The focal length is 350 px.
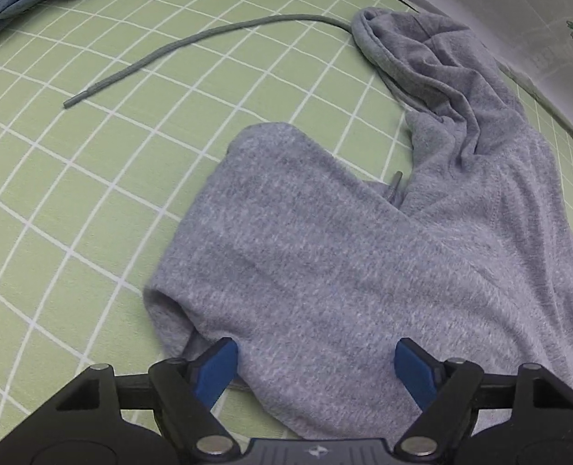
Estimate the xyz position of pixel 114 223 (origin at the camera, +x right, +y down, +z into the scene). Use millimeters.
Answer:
(-98, -6, 180)

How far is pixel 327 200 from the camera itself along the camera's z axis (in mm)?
159

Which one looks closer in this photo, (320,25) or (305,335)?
(305,335)

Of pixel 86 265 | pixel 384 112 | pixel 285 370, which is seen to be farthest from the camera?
pixel 384 112

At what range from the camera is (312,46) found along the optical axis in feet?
0.916

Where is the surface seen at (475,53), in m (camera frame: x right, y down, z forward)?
(0.183, -0.185, 0.275)

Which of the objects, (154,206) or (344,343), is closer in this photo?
(344,343)

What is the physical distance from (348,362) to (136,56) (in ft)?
0.857

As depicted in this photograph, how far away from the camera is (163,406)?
0.236ft

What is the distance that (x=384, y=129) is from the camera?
10.13 inches

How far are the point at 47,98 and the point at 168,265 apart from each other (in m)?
0.182

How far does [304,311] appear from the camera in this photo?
148mm

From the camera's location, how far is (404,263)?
0.508 feet

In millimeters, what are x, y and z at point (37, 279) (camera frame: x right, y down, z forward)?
(-142, 23, 157)

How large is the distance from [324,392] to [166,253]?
92 millimetres

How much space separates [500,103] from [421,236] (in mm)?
199

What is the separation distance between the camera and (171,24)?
25.2 centimetres

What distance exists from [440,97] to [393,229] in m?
0.179

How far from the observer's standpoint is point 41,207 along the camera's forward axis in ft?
0.563

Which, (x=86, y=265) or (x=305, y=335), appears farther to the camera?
(x=86, y=265)

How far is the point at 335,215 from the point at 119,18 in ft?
0.902

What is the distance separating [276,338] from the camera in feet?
0.472

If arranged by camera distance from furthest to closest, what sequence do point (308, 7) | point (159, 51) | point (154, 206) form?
point (308, 7)
point (159, 51)
point (154, 206)
